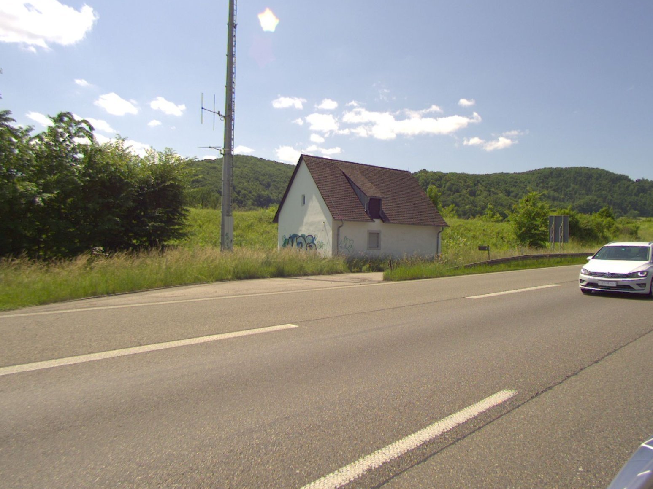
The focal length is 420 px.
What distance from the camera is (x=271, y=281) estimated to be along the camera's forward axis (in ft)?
54.9

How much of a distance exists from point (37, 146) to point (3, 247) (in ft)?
14.4

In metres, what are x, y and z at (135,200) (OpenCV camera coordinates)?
(-10.05, -2.24, 21.80)

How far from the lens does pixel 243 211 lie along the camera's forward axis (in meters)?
37.8

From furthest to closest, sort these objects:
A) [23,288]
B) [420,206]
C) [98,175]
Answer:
[420,206], [98,175], [23,288]

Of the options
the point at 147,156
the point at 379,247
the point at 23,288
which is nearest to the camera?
the point at 23,288

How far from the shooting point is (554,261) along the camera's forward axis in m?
27.5

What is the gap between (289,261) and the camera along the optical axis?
69.1 ft

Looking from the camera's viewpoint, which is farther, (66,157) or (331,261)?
(331,261)

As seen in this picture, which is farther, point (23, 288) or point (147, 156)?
point (147, 156)

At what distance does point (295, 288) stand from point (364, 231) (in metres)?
13.4

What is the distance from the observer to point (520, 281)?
1590 centimetres

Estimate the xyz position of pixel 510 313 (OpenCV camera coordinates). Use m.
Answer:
(3.78, 1.36, 8.71)

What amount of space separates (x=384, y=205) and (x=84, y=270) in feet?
62.0

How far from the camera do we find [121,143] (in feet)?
65.1

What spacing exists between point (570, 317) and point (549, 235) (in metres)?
35.5

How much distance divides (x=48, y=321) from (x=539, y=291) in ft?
41.2

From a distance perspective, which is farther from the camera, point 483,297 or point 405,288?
point 405,288

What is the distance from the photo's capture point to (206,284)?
15347 millimetres

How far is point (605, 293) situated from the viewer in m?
12.2

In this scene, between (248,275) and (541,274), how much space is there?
13231mm

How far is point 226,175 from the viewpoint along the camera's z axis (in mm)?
22786

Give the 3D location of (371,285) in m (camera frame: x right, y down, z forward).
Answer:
(1.58, 1.38, 14.88)
